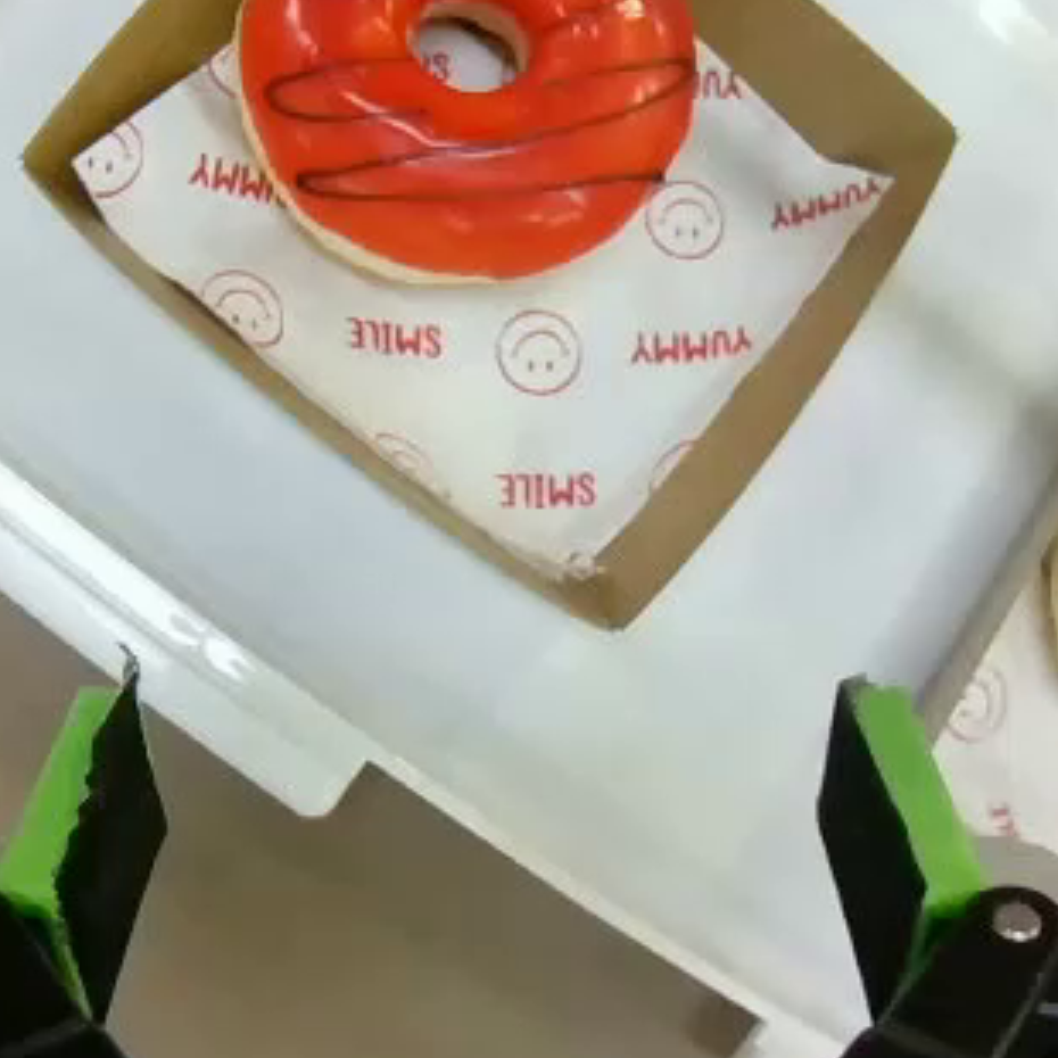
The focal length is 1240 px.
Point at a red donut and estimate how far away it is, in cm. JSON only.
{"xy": [435, 182], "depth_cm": 22.7}
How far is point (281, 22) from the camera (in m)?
0.23
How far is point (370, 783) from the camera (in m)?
0.24
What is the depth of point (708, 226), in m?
0.27
